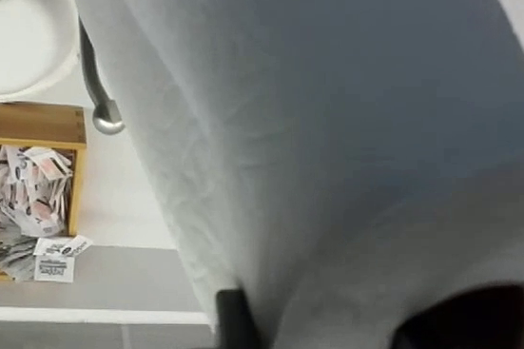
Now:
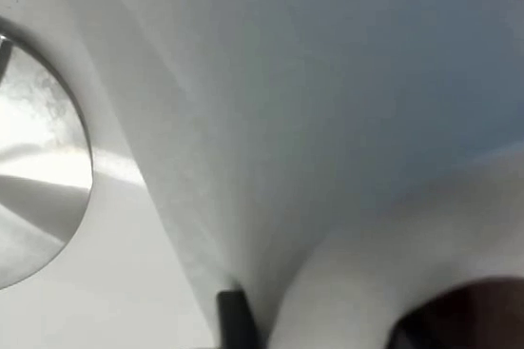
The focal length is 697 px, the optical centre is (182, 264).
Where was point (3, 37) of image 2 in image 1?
out of view
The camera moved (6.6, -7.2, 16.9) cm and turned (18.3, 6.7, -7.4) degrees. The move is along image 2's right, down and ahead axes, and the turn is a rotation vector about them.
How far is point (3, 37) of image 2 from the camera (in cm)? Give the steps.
Same point in image 1: out of view, so can't triangulate
Depth ~ 37.5 cm
